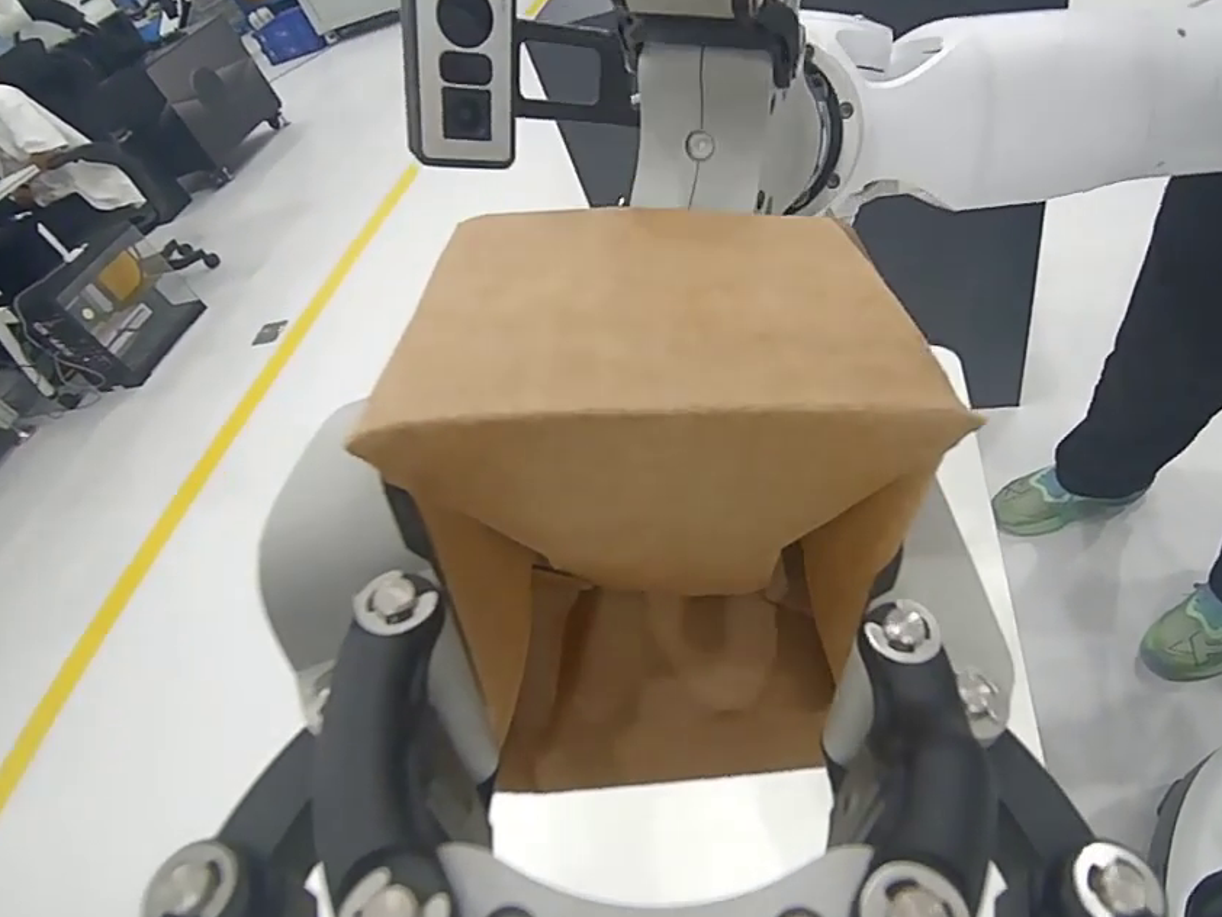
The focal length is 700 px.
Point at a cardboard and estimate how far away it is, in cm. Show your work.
Position in the image: (723, 482)
Opposite edges: (420, 508), (929, 480)
Size in pixels = sqrt((929 - 420)^2 + (508 - 480)^2) = 510 px
Physical size ≈ 7.6 cm
Distance from the camera = focal length * physical size / size in pixels = 700 * 7.6 / 510 = 10.4 cm
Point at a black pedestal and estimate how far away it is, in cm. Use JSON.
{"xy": [961, 274], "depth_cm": 121.9}
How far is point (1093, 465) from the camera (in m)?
1.13
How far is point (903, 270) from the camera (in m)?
1.23
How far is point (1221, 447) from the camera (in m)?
1.26
